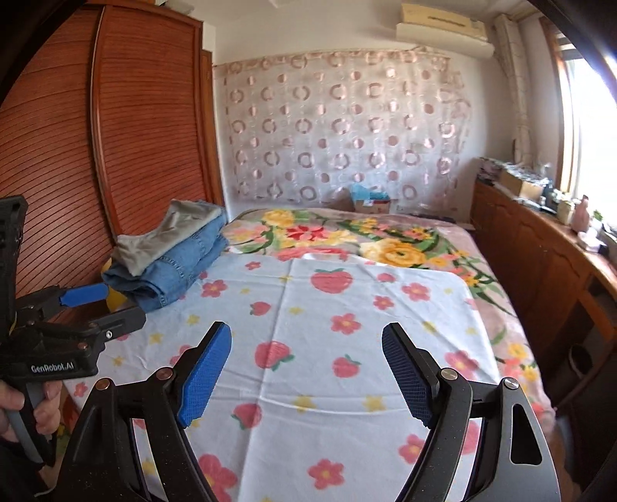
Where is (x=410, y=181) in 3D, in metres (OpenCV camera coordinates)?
(0.920, -0.739, 1.870)

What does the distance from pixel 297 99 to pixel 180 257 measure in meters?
1.975

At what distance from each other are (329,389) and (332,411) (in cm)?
3.0

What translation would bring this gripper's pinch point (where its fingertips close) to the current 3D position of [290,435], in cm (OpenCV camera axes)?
(-1.7, 14.5, 8.1)

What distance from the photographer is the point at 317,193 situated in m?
2.123

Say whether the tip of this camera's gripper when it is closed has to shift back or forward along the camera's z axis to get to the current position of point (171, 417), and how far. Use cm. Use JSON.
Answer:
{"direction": "back", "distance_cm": 7.3}

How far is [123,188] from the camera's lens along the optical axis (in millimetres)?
716

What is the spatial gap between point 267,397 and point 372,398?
0.124 meters

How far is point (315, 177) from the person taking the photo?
2.055m

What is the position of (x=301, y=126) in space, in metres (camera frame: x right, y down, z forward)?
(-0.039, -1.216, 1.842)

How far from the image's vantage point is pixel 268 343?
330mm

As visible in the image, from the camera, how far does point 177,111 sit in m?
0.912

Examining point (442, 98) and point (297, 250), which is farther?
point (442, 98)

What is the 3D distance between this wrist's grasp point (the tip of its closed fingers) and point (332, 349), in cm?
20.4

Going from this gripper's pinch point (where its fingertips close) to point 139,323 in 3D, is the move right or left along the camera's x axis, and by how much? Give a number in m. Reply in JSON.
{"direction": "left", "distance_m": 0.129}

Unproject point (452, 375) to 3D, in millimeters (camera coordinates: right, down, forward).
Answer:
(56, 42, 72)

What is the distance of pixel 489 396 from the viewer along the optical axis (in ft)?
0.200

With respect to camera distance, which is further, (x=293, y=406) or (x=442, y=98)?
(x=442, y=98)

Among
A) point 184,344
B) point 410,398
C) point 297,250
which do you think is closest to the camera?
point 410,398

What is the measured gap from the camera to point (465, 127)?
1471 millimetres

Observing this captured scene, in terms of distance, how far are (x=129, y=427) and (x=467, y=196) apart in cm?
242.3

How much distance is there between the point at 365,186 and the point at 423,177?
1.745 ft

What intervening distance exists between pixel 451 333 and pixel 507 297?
2.288ft

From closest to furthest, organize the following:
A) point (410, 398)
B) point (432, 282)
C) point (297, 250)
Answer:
1. point (410, 398)
2. point (432, 282)
3. point (297, 250)

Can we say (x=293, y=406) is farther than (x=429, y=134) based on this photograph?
No

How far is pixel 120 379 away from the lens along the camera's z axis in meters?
0.250

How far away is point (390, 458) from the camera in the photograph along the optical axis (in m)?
0.176
